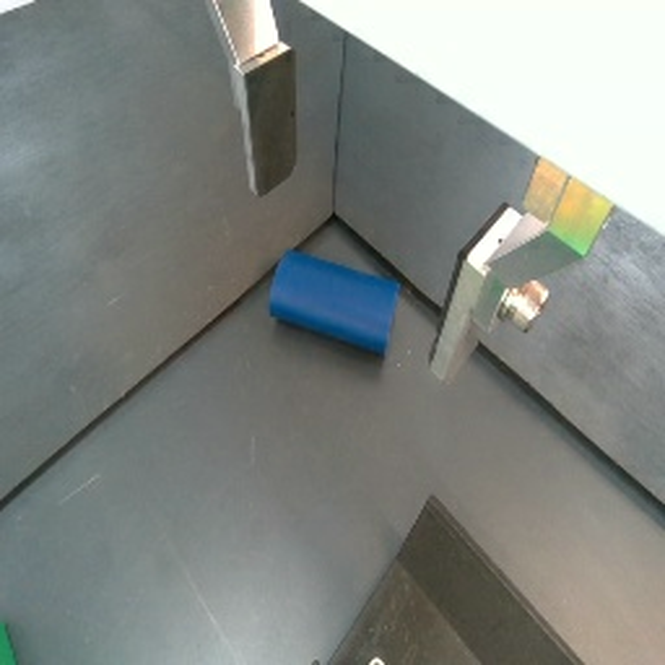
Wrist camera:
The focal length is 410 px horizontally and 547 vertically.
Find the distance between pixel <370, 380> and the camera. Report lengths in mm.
It's 330 mm away.
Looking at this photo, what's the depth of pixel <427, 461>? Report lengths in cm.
29.9 cm from the camera.
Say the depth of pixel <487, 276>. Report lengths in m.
Estimated at 0.112 m.
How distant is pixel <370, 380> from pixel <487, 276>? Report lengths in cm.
My estimate is 22.2 cm.
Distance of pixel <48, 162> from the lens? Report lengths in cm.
It's about 28.3 cm away.
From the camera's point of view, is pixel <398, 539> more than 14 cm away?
yes
